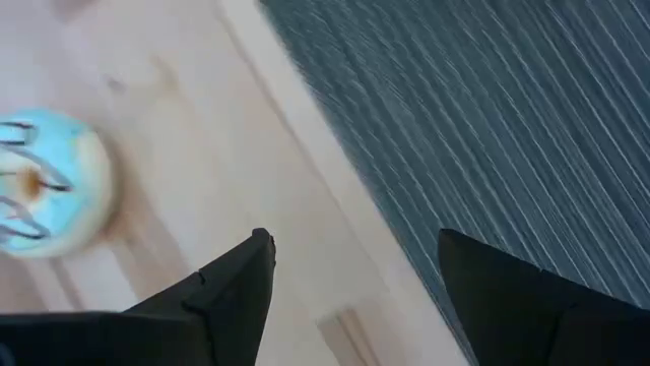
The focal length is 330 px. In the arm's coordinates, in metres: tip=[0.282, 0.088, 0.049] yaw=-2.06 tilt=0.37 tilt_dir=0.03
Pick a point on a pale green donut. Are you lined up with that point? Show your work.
Pale green donut: pixel (46, 188)
Going straight down, the gripper lands at: (370, 216)
Error right in the image ~ -0.165 m
Error up in the image ~ 0.013 m
Image right, in the arm's axes = (cos(yaw), sin(yaw)) = (cos(-2.06), sin(-2.06)) = (-0.470, -0.883)
Image up, in the arm's axes = (-sin(yaw), cos(yaw)) = (0.883, -0.470)
Move = error right * image right + error up * image up = -0.165 * (-0.470, -0.883) + 0.013 * (0.883, -0.470) = (0.089, 0.140) m
Target = tip + move = (0.282, 0.088) + (0.089, 0.140) = (0.371, 0.228) m
Distance to move = sqrt(0.089**2 + 0.140**2) = 0.166 m
Lined up (within 0.02 m)? 0.166 >= 0.02, so no
